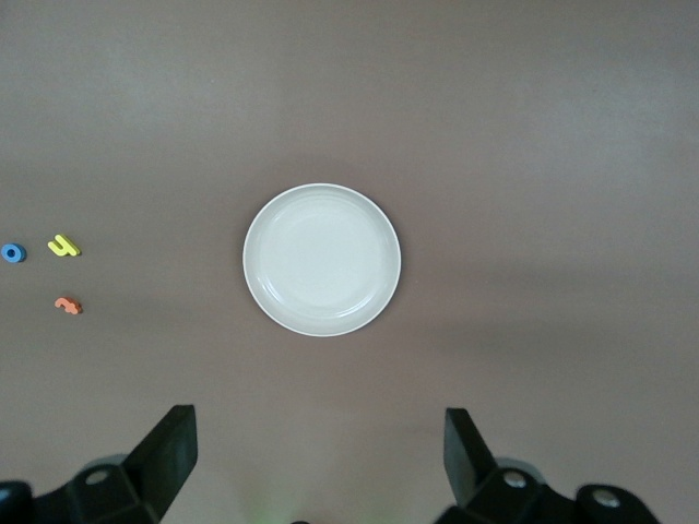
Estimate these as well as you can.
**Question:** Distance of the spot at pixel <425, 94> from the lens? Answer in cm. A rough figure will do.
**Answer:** 51cm

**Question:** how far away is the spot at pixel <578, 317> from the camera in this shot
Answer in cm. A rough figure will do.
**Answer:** 57cm

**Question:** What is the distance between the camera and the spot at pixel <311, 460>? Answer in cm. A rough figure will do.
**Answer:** 63cm

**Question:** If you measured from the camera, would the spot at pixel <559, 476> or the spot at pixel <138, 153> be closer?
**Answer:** the spot at pixel <138, 153>

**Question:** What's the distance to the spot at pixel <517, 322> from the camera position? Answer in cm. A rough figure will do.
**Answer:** 57cm

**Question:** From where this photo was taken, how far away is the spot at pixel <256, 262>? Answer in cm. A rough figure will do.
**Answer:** 55cm

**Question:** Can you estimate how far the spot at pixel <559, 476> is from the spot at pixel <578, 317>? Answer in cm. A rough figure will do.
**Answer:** 25cm

